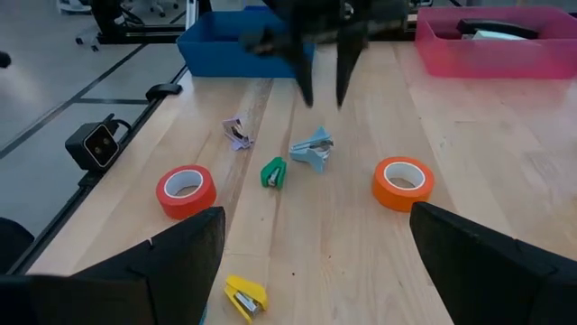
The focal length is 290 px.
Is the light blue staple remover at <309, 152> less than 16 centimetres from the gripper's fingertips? No.
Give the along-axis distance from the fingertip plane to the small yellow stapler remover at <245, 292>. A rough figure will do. 0.09 metres.
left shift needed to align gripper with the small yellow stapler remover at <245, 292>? Yes.
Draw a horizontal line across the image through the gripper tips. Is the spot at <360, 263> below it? Yes.
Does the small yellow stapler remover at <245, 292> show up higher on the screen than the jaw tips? No.
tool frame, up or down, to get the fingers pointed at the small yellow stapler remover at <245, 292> Down.
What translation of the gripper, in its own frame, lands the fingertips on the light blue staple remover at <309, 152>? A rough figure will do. Right: 0.01 metres; down: 0.05 metres; forward: 0.24 metres.
